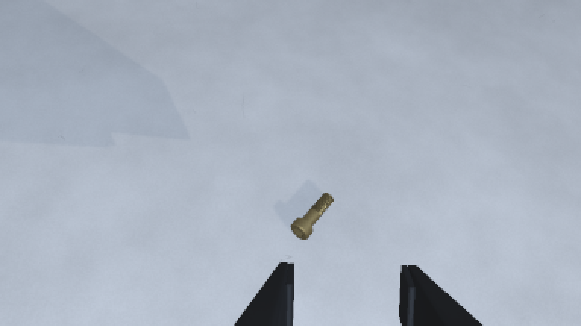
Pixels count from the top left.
The fingertips would draw even with the bolt after a forward move of 0.083 metres.
In the wrist view, the vertical jog that puts the tool tip in line with pixel (172, 85) is 0.045 metres up.
Pixel (172, 85) lies ahead of the gripper tips, along the gripper axis, by 0.138 metres.
The left/right gap between the gripper fingers and the bolt measures 0.011 metres to the left.
The lateral move that lines the hand up with pixel (172, 85) is 0.084 metres to the left.
